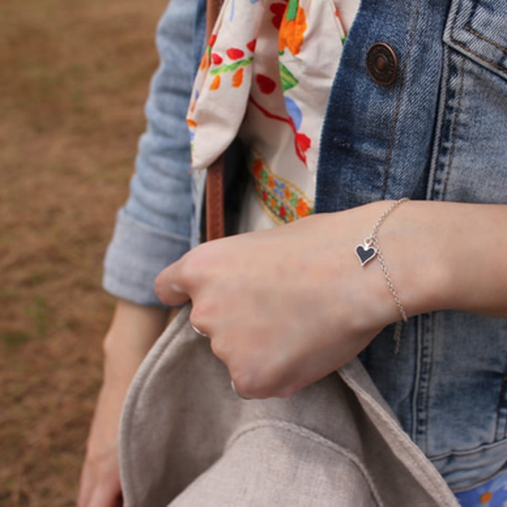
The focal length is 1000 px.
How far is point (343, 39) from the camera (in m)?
0.442
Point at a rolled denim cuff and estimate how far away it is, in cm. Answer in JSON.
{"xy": [139, 259], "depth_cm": 60.9}
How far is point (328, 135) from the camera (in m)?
0.449
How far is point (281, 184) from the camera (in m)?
0.504
